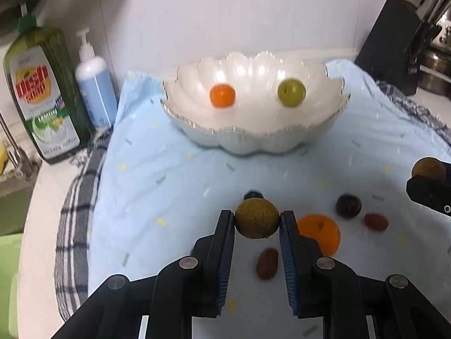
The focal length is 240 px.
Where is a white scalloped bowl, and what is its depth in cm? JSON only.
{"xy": [219, 134], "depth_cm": 26.0}
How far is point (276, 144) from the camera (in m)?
0.280
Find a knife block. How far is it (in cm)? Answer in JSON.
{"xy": [397, 49], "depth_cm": 44.0}
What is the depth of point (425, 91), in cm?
53.8
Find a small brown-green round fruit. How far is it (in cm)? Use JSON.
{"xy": [257, 218], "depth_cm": 11.2}
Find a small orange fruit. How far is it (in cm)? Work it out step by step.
Position in the image: (222, 95)
Edge pixels: (209, 95), (235, 95)
Size in pixels = 235 - 209 = 26 px
True size ≈ 4.4 cm
Distance = focal length × true size / size in pixels = 240 × 4.4 / 26 = 40.6 cm
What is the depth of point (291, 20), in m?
0.471
